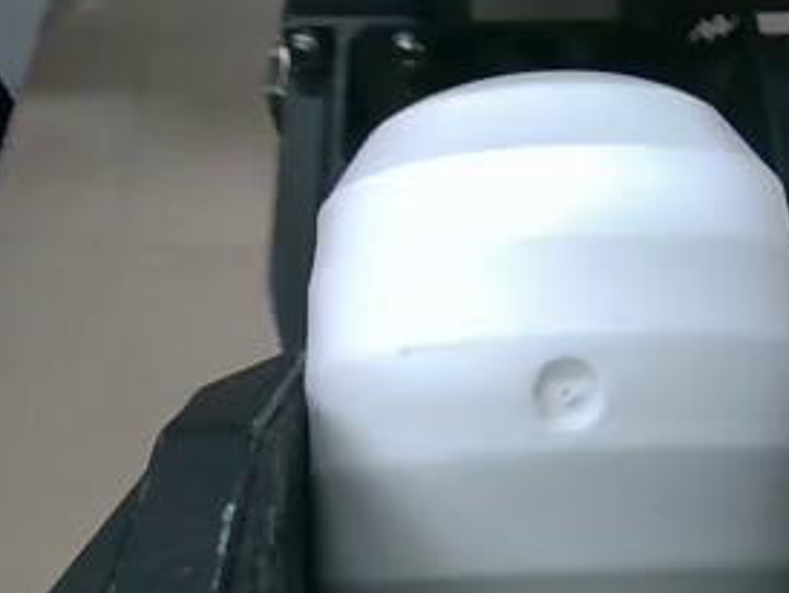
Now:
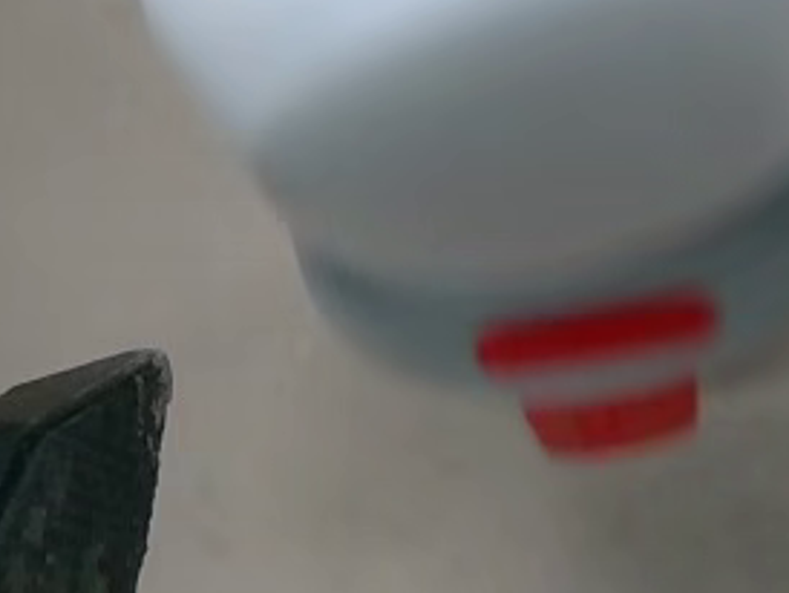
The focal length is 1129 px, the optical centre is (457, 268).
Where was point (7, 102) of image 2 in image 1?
[76, 443]
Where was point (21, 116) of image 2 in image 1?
[86, 460]
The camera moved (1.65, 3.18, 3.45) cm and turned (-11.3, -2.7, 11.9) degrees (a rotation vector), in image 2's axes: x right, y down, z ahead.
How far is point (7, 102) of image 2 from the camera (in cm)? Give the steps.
In image 1: (76, 443)
Lens distortion: small
Without the rotation = (76, 443) rotated by (11.3, 2.7, -11.9) degrees = (160, 287)
Shift in y = 287 - 102 = 185 px
Pixels from centre = 287 - 268 = 19 px
Depth = (focal length * move down - pixels from centre * move ahead) / shift = (1129 * 3.18 - 19 * 3.45) / 185 = (3590.22 - 65.55) / 185 = 3524.67 / 185 = 19.1 cm
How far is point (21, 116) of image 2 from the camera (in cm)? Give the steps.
In image 1: (86, 460)
Lens distortion: small
Without the rotation = (86, 460) rotated by (11.3, 2.7, -11.9) degrees = (174, 300)
Shift in y = 300 - 116 = 184 px
Pixels from centre = 300 - 268 = 32 px
Depth = (focal length * move down - pixels from centre * move ahead) / shift = (1129 * 3.18 - 32 * 3.45) / 184 = (3590.22 - 110.4) / 184 = 3479.82 / 184 = 18.9 cm
